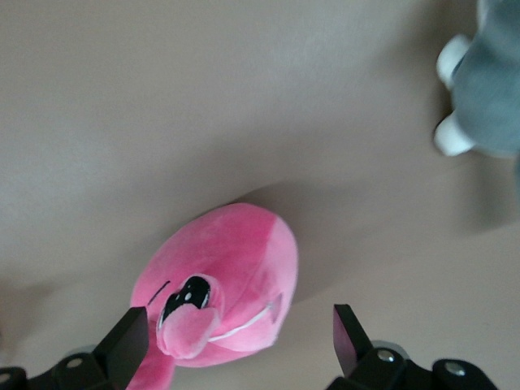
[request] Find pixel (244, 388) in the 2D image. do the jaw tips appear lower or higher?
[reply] In the 2D image, the jaw tips appear higher than pixel (244, 388).
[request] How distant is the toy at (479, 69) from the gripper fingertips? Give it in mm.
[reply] It's 269 mm.
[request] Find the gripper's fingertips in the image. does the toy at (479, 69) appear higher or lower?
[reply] The toy at (479, 69) is higher in the image.
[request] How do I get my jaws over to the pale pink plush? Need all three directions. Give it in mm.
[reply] Should be 7 mm to the left, 4 mm up and 106 mm forward.
